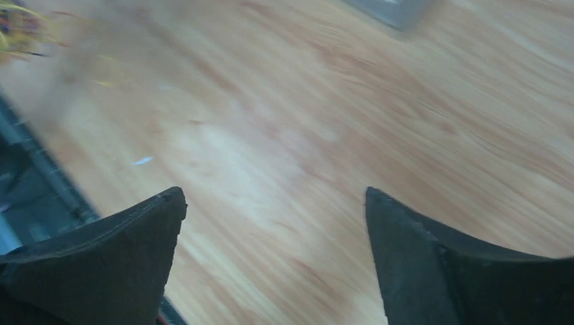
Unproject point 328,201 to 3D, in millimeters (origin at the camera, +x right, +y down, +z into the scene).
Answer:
(45, 42, 324)

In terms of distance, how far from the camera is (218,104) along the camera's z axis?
0.378m

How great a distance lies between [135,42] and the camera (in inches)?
17.03

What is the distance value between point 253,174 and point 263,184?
1.8 cm

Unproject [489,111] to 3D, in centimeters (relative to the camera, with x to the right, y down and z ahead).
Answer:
(18.8, -4.7, 27.7)

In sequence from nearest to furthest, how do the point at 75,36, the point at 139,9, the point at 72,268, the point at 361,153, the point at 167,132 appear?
the point at 72,268
the point at 361,153
the point at 167,132
the point at 139,9
the point at 75,36

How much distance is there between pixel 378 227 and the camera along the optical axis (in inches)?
4.88

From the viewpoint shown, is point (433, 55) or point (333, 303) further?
point (333, 303)

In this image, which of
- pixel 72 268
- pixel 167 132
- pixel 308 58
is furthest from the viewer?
pixel 167 132

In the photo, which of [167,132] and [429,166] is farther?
[167,132]

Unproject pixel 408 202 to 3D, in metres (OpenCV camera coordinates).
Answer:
(0.120, 0.040, 0.297)

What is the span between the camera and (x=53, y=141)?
48.2 centimetres

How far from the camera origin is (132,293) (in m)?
0.099

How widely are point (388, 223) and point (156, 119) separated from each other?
379mm

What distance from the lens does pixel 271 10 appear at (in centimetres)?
36.0

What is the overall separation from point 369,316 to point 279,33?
0.327m

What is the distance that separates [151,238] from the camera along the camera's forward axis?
0.112 m

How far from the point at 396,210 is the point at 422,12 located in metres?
0.274

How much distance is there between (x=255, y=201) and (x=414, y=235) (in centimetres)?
27.6

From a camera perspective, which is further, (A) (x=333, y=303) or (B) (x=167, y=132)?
(B) (x=167, y=132)

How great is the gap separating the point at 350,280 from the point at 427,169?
137 mm

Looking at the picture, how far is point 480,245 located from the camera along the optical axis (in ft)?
0.257

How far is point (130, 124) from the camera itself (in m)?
0.427
